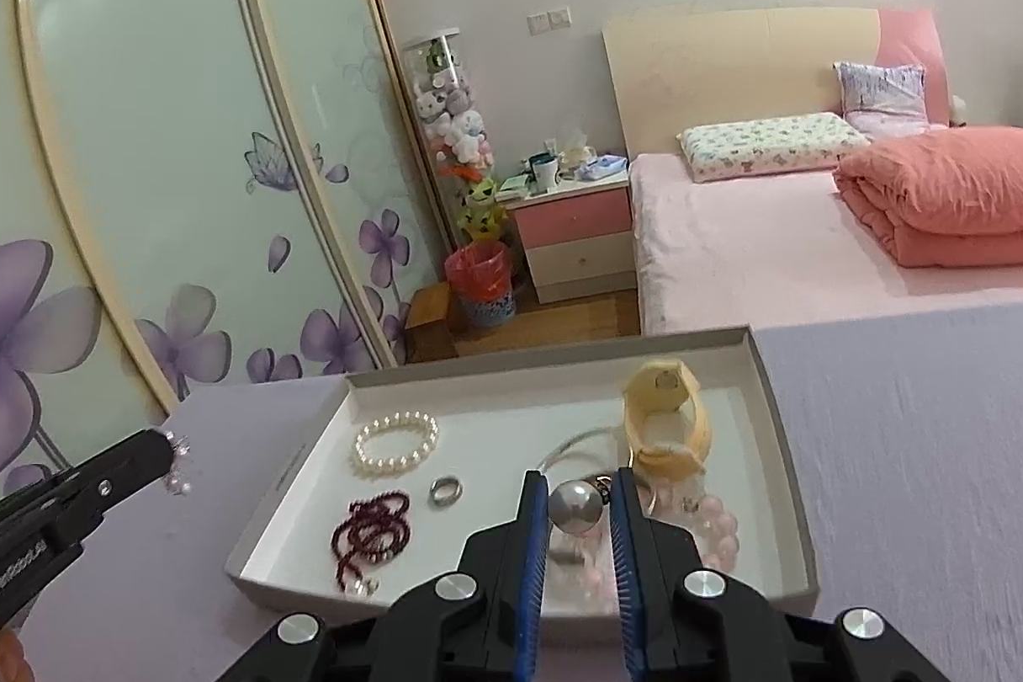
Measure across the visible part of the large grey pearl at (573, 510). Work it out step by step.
Real size ≈ 1.4 cm
Opposite edges: (563, 530), (587, 483)
Size in the image = √((587 − 563)² + (530 − 483)²) = 53 px
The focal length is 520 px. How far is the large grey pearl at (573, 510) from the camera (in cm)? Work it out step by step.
Depth = focal length × real size ÷ size in the image = 520 × 1.4 ÷ 53 = 13.7 cm
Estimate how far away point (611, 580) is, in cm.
23.6
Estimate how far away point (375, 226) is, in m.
1.729
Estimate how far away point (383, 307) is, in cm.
172.8
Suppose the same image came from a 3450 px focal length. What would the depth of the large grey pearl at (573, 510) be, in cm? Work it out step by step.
Depth = focal length × real size ÷ size in the image = 3450 × 1.4 ÷ 53 = 91.1 cm
